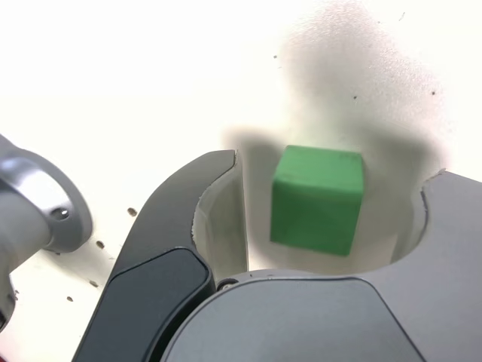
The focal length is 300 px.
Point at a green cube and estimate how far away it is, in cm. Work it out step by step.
Pixel: (317, 200)
Opposite edges: (272, 190), (360, 207)
Size in the image = sqrt((360 - 272)**2 + (207 - 190)**2) = 90 px
Real size ~ 3.8 cm
Distance = focal length * real size / size in the image = 300 * 3.8 / 90 = 12.7 cm
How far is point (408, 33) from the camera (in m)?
0.126
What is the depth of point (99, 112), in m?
0.201
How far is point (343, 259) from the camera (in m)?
0.192
